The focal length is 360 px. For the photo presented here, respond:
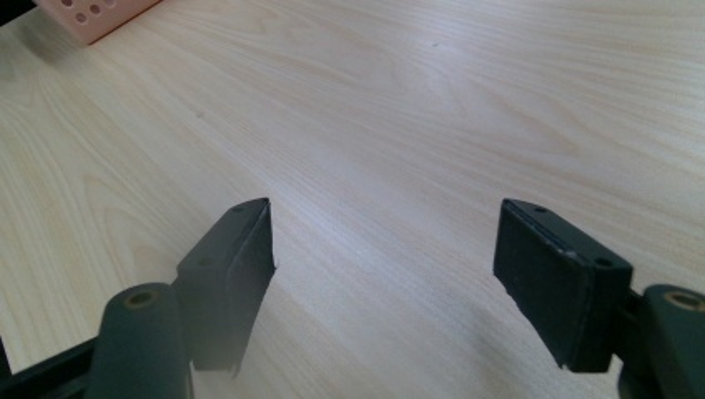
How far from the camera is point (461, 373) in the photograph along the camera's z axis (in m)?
0.125

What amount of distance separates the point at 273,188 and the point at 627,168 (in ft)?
0.541

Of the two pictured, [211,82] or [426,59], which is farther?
[211,82]

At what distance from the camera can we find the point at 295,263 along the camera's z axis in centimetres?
16.3

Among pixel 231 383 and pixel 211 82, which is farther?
pixel 211 82

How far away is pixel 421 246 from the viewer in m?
0.155

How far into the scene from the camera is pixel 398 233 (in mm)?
161

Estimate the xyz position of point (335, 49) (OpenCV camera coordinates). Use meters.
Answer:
(-0.012, -0.105, 0.254)

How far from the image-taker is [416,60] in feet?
0.744

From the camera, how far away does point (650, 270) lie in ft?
0.427

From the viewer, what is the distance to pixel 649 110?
0.169 meters

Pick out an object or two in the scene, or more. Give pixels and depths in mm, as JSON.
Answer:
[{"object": "light wood-grain worktop", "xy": [399, 125], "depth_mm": 198}]

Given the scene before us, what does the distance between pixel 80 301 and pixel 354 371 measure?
0.142m

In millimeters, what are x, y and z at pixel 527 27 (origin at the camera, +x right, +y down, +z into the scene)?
(109, -106, 222)

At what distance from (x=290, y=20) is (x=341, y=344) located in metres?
0.256

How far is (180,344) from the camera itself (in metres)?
0.053

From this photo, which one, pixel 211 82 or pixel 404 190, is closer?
pixel 404 190

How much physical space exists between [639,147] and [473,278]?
0.322 ft
